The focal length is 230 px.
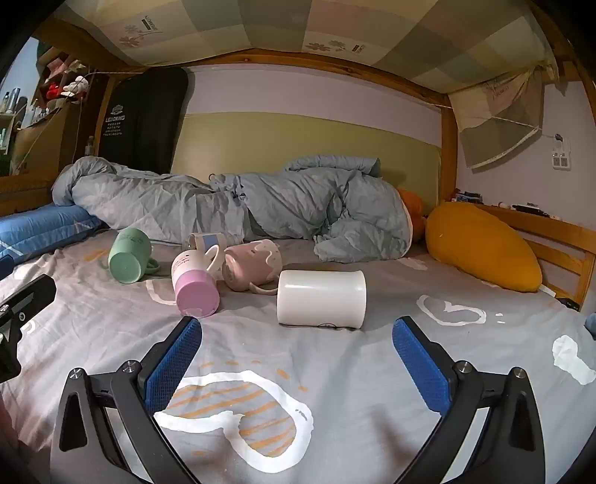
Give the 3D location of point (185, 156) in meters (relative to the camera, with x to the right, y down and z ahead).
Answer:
(-0.551, -0.464, 0.966)

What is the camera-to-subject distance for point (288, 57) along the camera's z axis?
82.9cm

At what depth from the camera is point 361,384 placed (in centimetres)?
18.9

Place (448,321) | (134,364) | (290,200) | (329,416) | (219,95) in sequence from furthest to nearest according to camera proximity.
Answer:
(219,95) > (290,200) > (448,321) > (329,416) > (134,364)

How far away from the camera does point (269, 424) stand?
14.2cm

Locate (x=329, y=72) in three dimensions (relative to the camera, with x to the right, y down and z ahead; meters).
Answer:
(0.161, -0.909, 0.899)

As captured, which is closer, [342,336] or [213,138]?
[342,336]

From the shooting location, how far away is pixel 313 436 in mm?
130

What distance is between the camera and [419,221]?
2.885ft

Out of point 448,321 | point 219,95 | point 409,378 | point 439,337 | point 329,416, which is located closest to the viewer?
point 329,416

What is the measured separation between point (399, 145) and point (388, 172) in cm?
17.5

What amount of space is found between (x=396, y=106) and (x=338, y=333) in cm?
124.1

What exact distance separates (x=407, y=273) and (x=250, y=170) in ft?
2.70

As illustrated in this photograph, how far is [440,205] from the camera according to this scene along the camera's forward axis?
2.537 feet

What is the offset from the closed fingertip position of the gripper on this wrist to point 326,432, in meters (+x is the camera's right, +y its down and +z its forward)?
(0.021, 0.104, 0.005)

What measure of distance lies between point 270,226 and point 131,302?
0.51 meters

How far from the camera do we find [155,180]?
2.144ft

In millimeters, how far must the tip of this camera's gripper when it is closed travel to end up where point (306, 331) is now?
165

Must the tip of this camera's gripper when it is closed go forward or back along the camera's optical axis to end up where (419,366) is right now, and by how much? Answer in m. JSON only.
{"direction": "back", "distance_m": 0.056}

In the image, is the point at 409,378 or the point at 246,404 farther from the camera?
the point at 409,378

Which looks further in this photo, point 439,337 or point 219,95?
point 219,95

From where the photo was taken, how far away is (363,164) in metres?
0.86

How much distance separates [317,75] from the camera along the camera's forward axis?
906 mm

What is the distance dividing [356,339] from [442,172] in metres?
1.26

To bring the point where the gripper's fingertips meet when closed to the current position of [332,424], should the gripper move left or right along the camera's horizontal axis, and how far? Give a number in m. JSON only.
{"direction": "right", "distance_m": 0.027}

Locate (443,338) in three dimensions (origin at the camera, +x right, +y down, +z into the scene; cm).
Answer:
(20.3, 12.2, 25.5)

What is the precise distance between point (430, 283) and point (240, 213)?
567 millimetres
